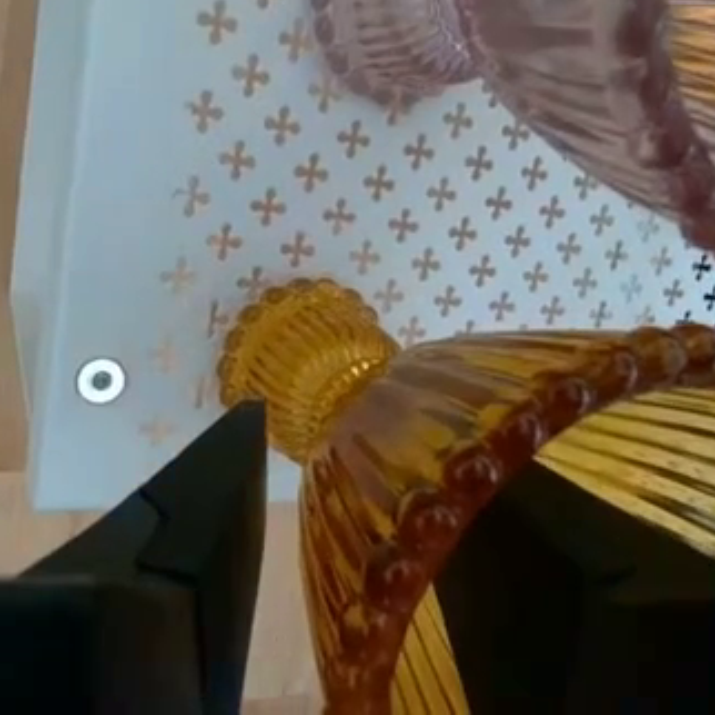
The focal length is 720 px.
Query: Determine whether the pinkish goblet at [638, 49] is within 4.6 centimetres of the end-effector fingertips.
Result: no
